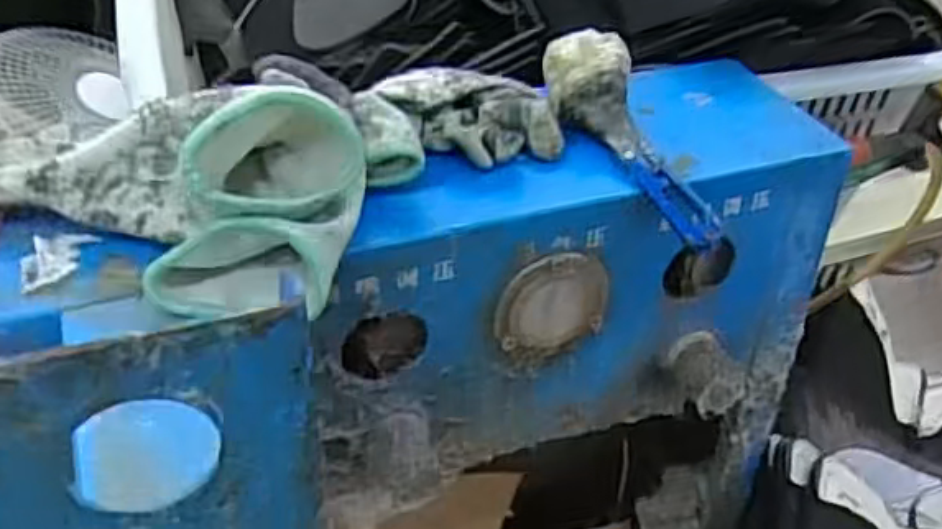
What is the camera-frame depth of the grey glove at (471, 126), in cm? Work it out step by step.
Edges: (363, 133), (549, 103)
True size across the view ≈ 8.6 cm
Size in the image = √((549 - 363)² + (133 - 103)²) = 188 px
Focal length ≈ 970 px
Depth = focal length × true size / size in the image = 970 × 8.6 / 188 = 44.4 cm
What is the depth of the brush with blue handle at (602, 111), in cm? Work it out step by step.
Edges: (578, 30), (693, 248)
True size across the view ≈ 11.5 cm
Size in the image = √((693 - 578)² + (248 - 30)²) = 246 px
Depth = focal length × true size / size in the image = 970 × 11.5 / 246 = 45.3 cm
